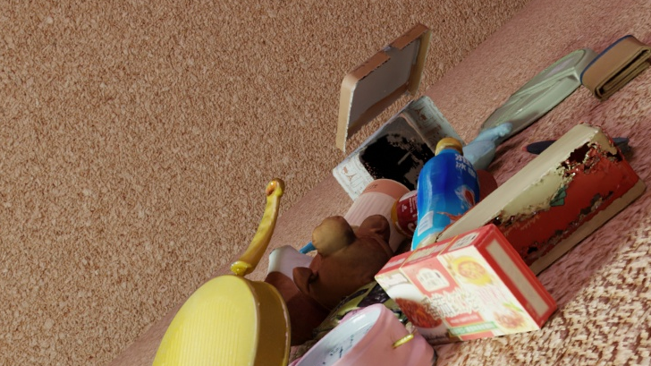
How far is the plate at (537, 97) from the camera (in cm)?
126.2
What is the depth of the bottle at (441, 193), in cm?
82.0
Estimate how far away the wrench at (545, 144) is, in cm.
84.1
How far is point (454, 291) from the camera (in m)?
0.594
